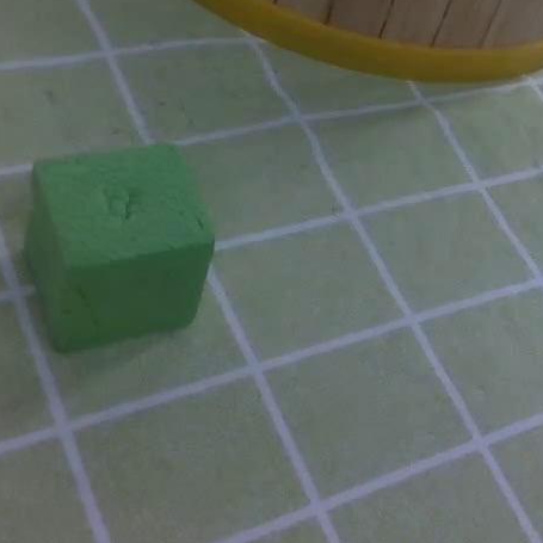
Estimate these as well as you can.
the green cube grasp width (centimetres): 4.6
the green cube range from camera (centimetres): 24.9
